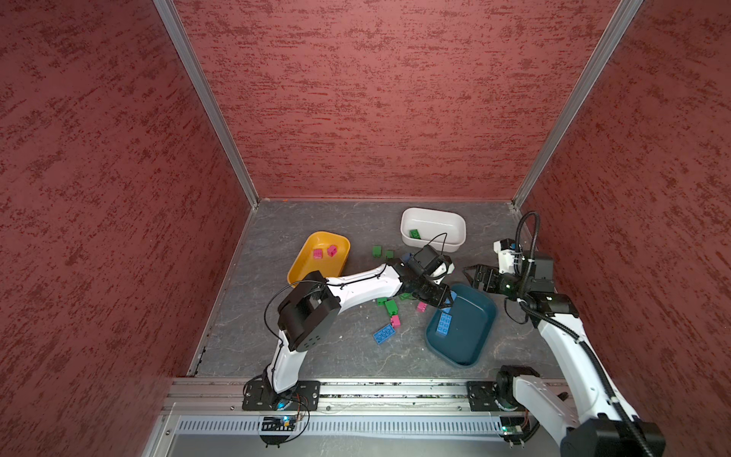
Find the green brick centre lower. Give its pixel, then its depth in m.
(392, 310), 0.888 m
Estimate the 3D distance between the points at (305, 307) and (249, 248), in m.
0.662
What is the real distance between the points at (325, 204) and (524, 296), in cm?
88.1
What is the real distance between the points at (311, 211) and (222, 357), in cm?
62.7
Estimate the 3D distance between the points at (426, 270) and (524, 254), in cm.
22.7
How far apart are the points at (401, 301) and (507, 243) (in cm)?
39.6
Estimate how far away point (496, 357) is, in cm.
82.8
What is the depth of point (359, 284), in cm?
55.2
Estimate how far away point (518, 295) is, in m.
0.653
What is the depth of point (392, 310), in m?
0.890
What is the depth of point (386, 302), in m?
0.908
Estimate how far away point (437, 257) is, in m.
0.692
